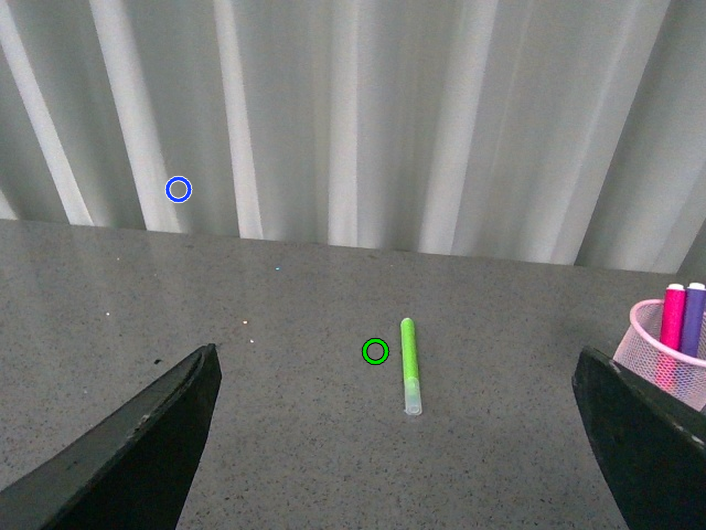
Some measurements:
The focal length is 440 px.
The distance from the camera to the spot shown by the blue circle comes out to 26.7in.
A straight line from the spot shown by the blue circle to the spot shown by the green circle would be 16.2in long.
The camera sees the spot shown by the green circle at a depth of 19.4in.
